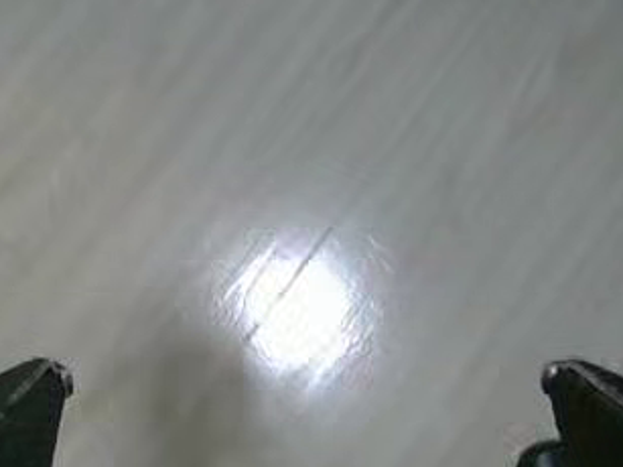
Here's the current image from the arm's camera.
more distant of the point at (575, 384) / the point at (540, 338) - the point at (540, 338)
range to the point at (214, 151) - 74.6 cm
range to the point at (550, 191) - 75.2 cm
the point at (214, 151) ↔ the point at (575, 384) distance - 65.6 cm
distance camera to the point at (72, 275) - 71.9 cm
